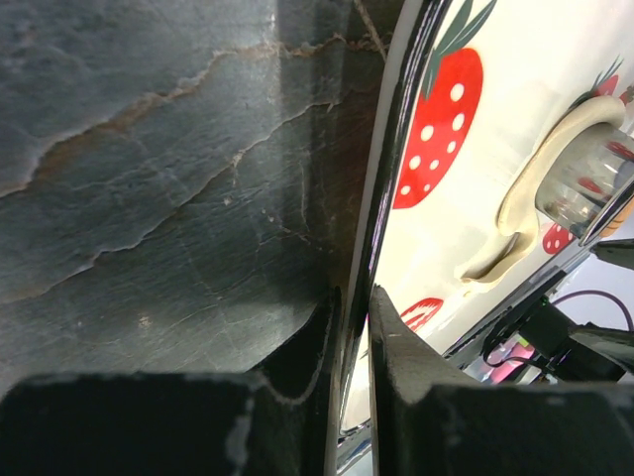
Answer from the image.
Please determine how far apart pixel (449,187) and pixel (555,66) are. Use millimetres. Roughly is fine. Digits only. 56
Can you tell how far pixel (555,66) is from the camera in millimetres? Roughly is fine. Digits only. 142
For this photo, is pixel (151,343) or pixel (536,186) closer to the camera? pixel (151,343)
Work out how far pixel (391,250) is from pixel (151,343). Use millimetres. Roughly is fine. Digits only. 85
